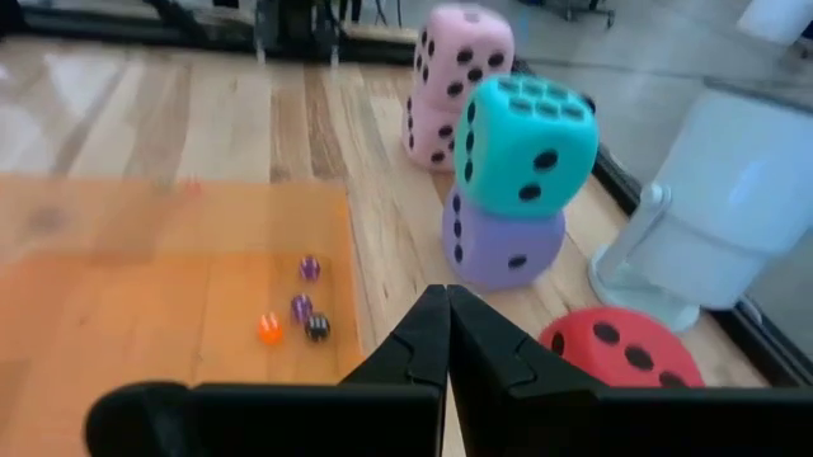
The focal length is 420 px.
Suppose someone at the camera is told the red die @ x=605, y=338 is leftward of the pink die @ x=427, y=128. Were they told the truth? No
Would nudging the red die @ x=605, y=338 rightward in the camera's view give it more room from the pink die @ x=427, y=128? Yes
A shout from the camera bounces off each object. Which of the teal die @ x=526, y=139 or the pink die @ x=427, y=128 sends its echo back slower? The pink die
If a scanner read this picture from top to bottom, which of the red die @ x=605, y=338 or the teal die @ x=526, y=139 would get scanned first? The teal die
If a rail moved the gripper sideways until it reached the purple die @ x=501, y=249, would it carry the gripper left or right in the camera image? Right
